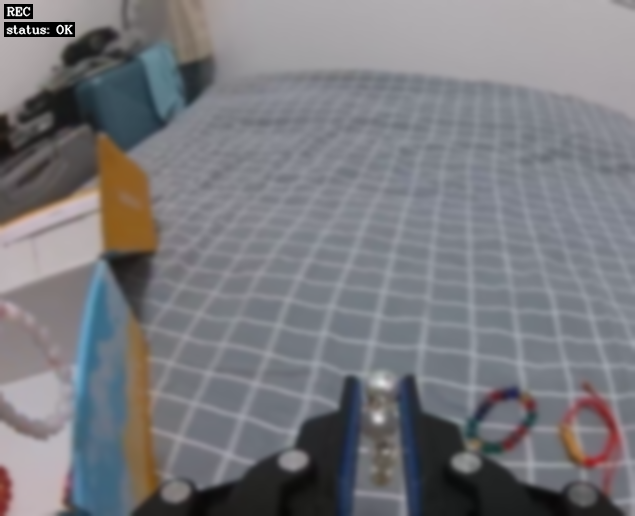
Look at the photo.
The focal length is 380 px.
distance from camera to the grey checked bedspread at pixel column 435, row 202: 58.4 cm.
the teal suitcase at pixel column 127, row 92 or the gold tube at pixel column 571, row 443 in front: The gold tube.
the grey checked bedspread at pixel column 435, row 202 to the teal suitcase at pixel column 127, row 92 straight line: 91.9 cm.
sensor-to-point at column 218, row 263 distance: 49.0 cm.
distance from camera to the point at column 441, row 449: 7.9 cm.
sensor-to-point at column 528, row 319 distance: 35.5 cm.
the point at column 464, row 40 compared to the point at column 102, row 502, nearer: The point at column 102, row 502.
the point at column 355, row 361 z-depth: 34.0 cm.
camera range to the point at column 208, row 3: 105.3 cm.
